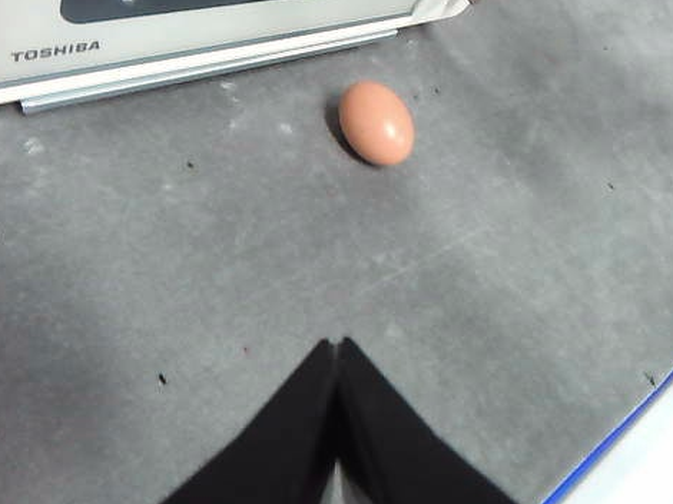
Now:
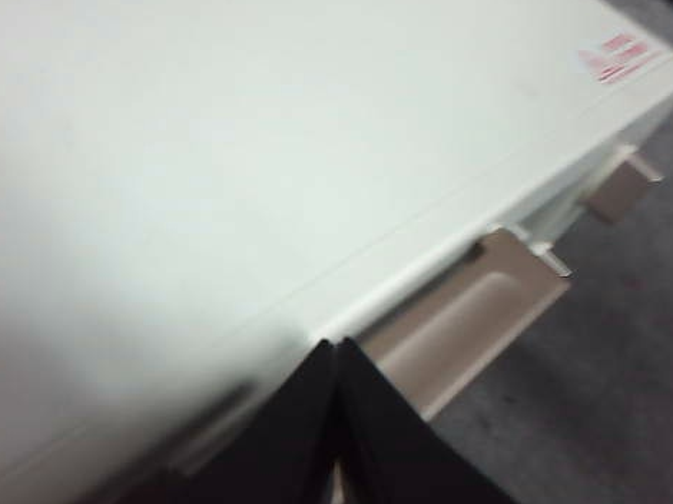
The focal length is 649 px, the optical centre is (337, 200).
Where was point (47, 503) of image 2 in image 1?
out of view
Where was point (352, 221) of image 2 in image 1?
out of view
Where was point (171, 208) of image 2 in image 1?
out of view
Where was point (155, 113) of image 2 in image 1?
out of view
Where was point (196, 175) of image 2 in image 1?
out of view
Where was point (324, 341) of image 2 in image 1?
on the gripper
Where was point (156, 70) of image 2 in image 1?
out of view
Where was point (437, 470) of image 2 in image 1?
on the gripper
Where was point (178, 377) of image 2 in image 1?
out of view
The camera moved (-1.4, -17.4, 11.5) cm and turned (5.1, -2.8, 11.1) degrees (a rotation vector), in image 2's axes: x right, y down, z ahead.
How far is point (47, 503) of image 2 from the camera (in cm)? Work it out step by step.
Same point in image 1: out of view, so can't triangulate
Depth ≈ 11.3 cm
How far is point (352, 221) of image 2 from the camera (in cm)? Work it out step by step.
Same point in image 1: out of view, so can't triangulate
Depth ≈ 16.7 cm
